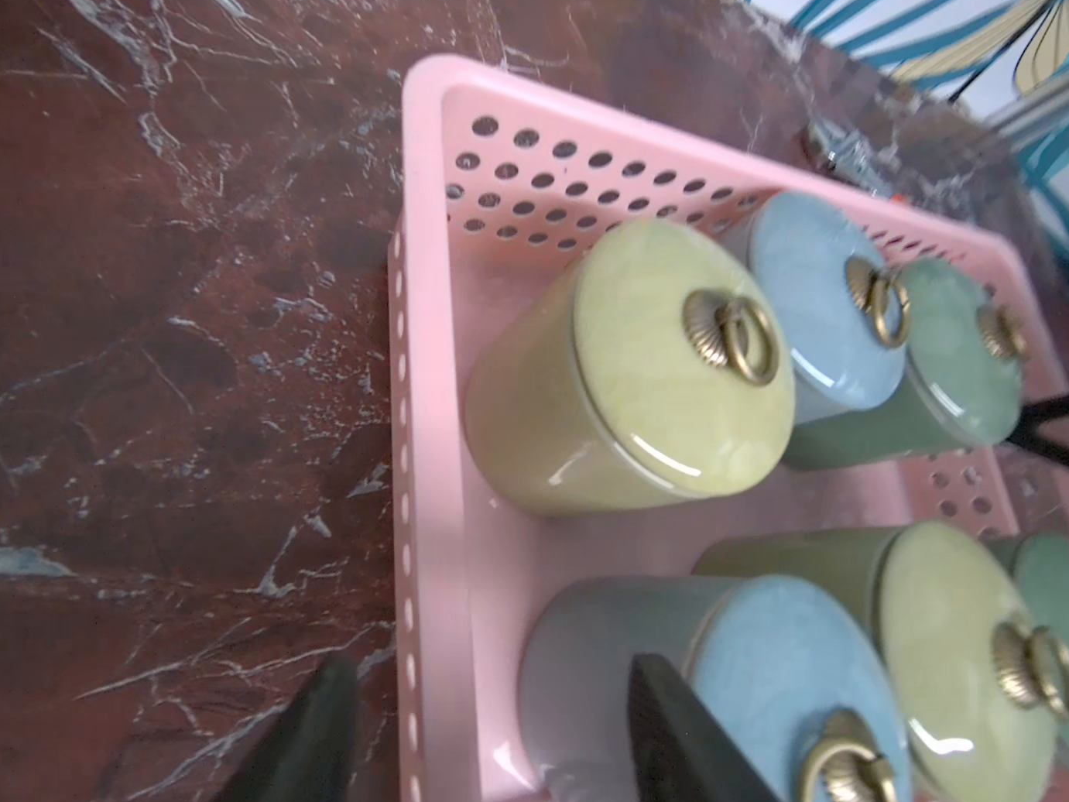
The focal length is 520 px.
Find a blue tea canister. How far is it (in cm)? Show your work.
Pixel: (841, 305)
Endpoints: (782, 191), (872, 407)
Span in the image = √((872 − 782)² + (407 − 191)²) = 234 px
Physical span ≈ 7.9 cm
Distance = focal length × physical span / span in the image = 520 × 7.9 / 234 = 17.6 cm
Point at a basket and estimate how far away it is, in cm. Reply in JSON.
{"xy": [531, 166], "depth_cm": 18.2}
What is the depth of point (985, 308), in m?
0.216
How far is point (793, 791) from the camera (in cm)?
11.2
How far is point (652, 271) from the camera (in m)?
0.142
